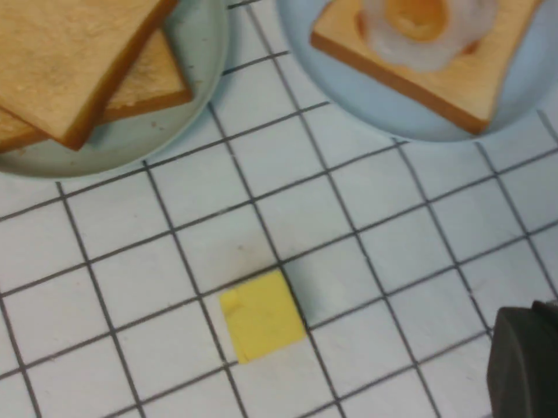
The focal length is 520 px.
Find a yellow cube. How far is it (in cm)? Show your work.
Pixel: (261, 315)
Edge pixels: (247, 283), (274, 351)
Size in the image = sqrt((274 - 247)**2 + (351 - 283)**2) = 73 px
True size ~ 3.6 cm
Distance = focal length * true size / size in the image = 520 * 3.6 / 73 = 25.6 cm
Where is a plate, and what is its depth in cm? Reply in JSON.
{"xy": [135, 137], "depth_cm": 30.3}
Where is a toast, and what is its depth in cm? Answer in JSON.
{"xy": [458, 90], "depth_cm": 31.2}
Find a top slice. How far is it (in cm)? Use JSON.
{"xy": [45, 53], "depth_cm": 27.2}
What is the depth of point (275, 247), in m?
0.302
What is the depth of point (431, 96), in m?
0.315
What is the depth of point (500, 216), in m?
0.320
